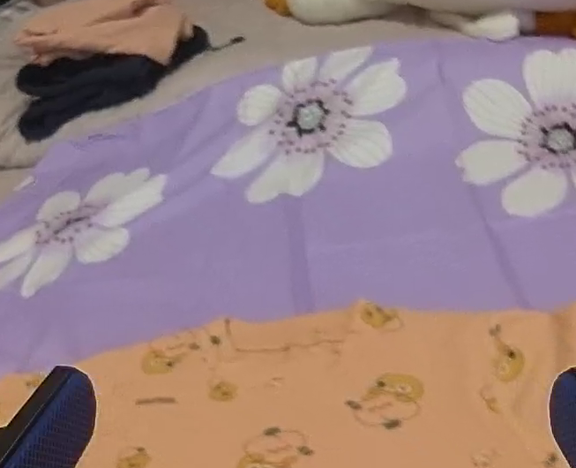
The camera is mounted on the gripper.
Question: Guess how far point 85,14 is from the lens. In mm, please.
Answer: 783 mm.

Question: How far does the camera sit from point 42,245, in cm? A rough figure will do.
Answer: 62 cm.

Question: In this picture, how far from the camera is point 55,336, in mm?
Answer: 474 mm.

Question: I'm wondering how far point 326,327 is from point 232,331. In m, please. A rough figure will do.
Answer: 0.08 m.

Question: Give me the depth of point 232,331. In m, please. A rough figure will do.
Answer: 0.42 m.

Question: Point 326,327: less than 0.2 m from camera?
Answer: No.

